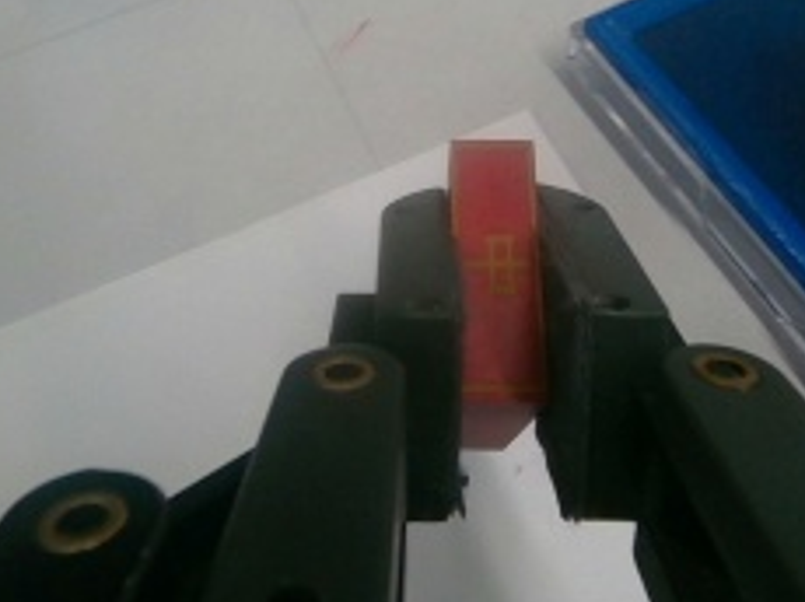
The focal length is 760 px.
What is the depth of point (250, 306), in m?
0.168
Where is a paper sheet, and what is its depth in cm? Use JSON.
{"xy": [187, 316], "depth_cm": 16.8}
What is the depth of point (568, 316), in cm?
7.8
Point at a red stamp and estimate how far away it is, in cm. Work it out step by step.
Location: (495, 292)
Edge pixels: (490, 143), (506, 447)
Apparent size = sqrt((506 - 490)**2 + (447 - 143)**2) = 304 px
Actual size ~ 3.9 cm
Distance from the camera = focal length * actual size / apparent size = 760 * 3.9 / 304 = 9.8 cm
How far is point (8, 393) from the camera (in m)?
0.162
